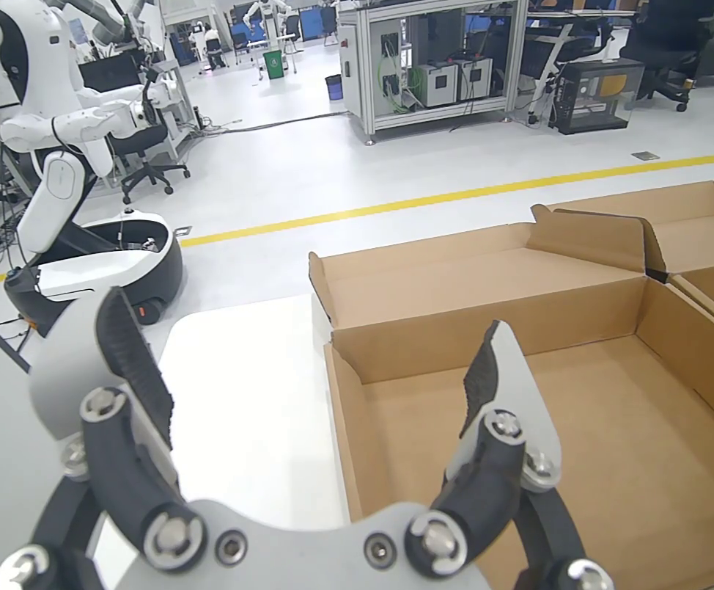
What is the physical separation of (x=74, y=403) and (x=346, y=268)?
0.49 m

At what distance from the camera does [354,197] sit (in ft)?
7.21

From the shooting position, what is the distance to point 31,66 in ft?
3.05

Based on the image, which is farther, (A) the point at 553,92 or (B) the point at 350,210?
(A) the point at 553,92

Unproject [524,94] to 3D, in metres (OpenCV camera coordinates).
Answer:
(1.347, -1.617, 3.004)

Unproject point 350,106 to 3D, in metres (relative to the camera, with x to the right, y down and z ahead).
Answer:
(-0.058, -1.606, 3.018)

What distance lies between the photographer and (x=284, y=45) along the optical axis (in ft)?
17.39

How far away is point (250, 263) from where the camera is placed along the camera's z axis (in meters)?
1.77

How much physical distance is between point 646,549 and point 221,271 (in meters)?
1.76

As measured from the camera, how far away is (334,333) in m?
0.33

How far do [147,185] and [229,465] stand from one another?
316.2 cm

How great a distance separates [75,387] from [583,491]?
1.083 feet

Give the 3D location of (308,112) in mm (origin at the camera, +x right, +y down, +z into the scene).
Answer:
(-518, -1986, 3806)

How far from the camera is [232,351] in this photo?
0.41 m

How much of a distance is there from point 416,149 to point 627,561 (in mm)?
2730

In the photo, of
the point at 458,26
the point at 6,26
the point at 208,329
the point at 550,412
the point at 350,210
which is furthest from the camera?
the point at 458,26

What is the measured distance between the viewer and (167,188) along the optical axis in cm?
254.9

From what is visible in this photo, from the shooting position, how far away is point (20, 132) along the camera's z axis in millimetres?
892

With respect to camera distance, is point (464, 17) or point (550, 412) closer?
point (550, 412)

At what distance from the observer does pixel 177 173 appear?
2.91 m

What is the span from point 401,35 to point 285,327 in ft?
9.48

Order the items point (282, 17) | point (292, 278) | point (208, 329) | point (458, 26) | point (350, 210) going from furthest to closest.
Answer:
point (282, 17)
point (458, 26)
point (350, 210)
point (292, 278)
point (208, 329)

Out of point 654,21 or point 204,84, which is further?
point 204,84
